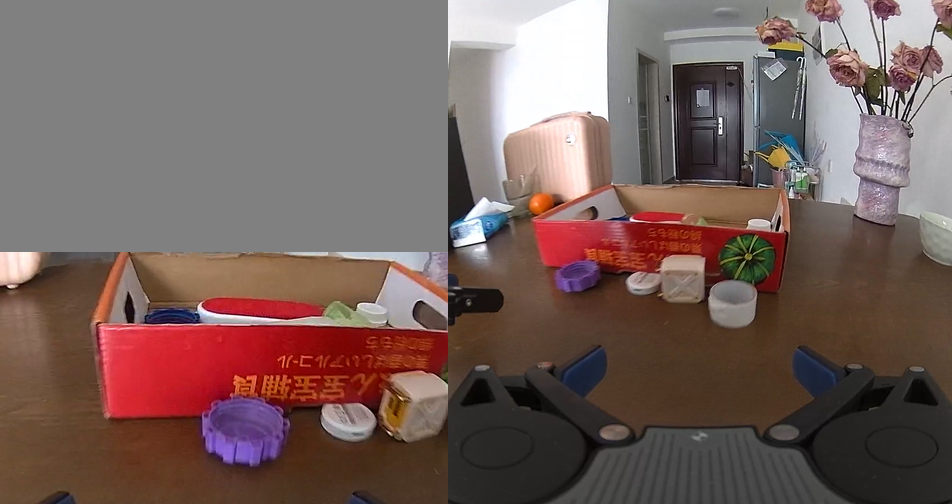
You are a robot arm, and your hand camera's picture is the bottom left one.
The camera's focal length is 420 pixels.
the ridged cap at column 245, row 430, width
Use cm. 5.3 centimeters
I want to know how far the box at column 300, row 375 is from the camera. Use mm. 288 millimeters
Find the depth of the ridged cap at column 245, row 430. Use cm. 26.2 centimeters
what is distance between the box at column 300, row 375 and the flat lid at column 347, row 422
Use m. 0.047 meters
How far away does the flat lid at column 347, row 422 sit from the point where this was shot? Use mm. 288 millimeters
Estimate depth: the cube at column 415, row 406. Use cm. 26.8 centimeters
